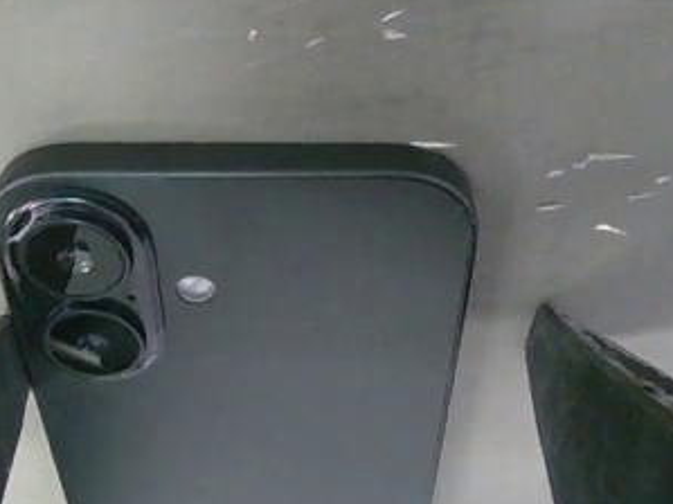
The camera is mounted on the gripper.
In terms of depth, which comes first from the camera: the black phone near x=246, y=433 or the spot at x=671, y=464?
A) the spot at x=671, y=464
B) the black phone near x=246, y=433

A) the spot at x=671, y=464

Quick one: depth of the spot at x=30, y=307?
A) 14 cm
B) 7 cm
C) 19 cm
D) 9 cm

A) 14 cm

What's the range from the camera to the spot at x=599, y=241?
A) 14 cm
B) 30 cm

A) 14 cm

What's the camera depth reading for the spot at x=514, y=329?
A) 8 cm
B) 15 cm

B) 15 cm

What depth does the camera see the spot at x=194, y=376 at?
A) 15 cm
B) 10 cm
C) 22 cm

A) 15 cm

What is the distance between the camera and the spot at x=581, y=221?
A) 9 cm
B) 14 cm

B) 14 cm

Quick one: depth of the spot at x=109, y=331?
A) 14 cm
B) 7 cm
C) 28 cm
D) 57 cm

A) 14 cm

